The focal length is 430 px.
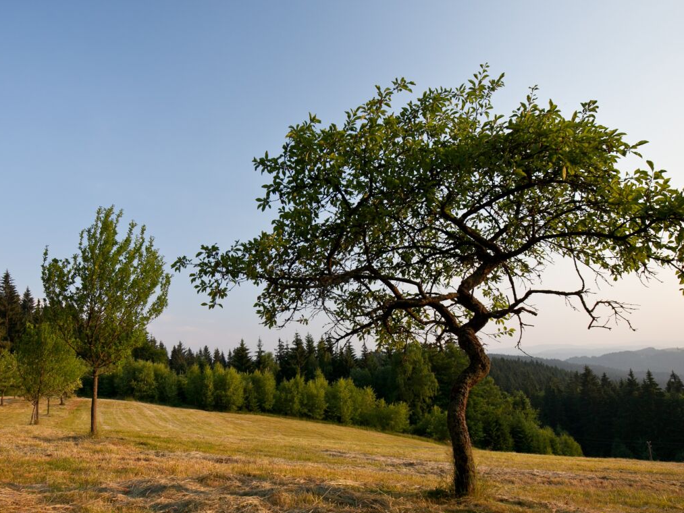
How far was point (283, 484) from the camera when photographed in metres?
7.78

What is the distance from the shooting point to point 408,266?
8.18 m

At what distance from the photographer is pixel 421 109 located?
25.5 feet

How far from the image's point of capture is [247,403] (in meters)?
68.2

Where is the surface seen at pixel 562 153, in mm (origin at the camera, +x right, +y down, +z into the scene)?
(2793, -1297, 6207)

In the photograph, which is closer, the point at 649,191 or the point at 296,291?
the point at 649,191

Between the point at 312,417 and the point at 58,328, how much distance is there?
175 ft

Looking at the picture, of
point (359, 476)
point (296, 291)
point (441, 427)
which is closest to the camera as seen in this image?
point (296, 291)

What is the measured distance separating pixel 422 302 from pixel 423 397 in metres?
70.3

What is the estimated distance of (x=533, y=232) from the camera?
7.54 meters

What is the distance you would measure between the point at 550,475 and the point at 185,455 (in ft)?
39.2

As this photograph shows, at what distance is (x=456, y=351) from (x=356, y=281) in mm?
2694

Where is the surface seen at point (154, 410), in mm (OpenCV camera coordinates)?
(-25682, 21044, 53891)

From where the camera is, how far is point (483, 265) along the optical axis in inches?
307

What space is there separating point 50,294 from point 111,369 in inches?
171

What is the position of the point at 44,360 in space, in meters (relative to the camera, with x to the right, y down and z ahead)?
(-21.79, 7.55, 28.14)

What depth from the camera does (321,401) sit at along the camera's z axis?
6515cm

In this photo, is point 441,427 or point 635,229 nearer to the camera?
point 635,229

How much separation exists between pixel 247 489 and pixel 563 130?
7438mm

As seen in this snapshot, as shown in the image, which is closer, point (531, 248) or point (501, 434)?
point (531, 248)

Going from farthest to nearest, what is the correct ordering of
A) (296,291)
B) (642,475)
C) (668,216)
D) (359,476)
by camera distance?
(642,475), (359,476), (296,291), (668,216)

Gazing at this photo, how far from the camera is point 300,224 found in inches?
268

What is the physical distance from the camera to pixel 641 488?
1282cm
